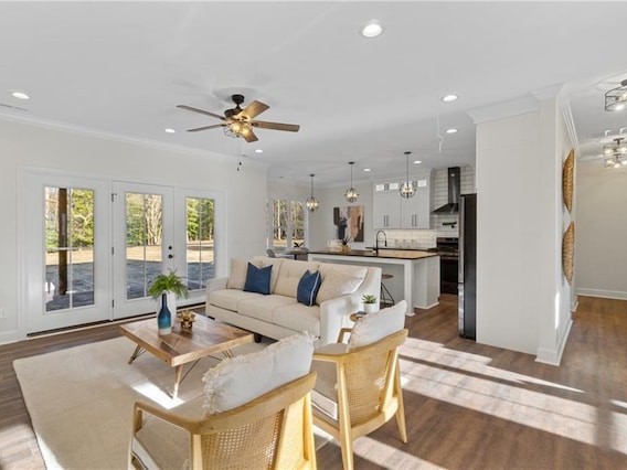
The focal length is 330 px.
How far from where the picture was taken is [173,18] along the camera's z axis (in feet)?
7.11

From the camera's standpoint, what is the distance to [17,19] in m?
2.12

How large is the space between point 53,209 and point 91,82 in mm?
2168

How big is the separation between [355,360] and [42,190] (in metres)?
4.69

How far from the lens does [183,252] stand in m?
5.69

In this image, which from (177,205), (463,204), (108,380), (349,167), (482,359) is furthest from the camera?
(349,167)

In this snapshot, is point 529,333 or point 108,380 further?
point 529,333

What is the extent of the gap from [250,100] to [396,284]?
4.09 meters

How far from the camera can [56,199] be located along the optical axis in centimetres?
431

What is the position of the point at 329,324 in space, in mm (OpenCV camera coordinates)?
(159, 931, 3405)

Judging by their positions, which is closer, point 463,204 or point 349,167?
point 463,204

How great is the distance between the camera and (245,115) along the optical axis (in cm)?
321

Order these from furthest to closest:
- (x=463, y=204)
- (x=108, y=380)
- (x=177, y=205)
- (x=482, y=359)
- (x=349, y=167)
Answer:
(x=349, y=167) → (x=177, y=205) → (x=463, y=204) → (x=482, y=359) → (x=108, y=380)

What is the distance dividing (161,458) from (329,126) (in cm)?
414

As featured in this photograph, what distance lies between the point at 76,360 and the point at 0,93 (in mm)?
2904

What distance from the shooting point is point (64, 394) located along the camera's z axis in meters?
2.66

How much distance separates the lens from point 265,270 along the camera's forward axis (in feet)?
15.0

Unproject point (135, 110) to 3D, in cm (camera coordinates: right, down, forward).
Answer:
(-214, -149, 383)

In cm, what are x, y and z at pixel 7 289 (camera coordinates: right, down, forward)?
(-380, 68, 387)

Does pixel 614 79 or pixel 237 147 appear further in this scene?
pixel 237 147

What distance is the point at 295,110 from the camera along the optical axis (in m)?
3.93

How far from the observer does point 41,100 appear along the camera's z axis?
3474mm

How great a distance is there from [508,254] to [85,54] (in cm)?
460
